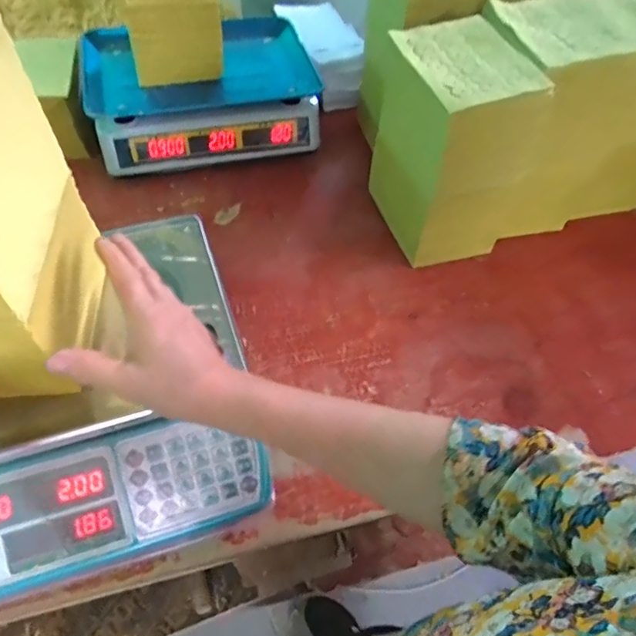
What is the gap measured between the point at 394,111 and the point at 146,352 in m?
0.434

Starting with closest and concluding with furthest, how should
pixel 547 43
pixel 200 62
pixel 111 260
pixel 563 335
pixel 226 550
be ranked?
pixel 111 260 < pixel 226 550 < pixel 547 43 < pixel 563 335 < pixel 200 62

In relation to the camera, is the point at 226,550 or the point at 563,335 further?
the point at 563,335

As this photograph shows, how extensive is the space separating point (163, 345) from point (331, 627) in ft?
3.438

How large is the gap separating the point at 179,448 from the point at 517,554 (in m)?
0.281

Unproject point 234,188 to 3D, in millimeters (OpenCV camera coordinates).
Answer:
(-126, -194, 742)

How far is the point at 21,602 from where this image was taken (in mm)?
415

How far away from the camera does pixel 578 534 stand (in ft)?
0.922

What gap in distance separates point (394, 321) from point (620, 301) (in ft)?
0.957

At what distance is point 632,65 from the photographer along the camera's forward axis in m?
0.531

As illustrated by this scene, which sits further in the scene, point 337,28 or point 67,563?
point 337,28

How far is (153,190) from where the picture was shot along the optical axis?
725 mm

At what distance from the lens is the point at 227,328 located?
0.475m

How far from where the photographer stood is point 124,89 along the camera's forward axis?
69.8cm

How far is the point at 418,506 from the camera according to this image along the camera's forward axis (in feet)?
1.151

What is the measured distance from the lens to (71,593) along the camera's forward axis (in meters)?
0.426

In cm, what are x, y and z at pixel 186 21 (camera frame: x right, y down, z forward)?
(-17.5, -39.3, 65.8)

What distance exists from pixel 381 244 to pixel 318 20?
0.490 m

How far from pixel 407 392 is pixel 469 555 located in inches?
8.96

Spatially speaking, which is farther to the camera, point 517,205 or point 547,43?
point 517,205

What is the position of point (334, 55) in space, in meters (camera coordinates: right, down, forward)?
(0.028, -0.446, 0.848)

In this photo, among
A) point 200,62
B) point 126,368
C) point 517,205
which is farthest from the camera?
point 517,205

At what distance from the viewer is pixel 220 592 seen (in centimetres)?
88.2
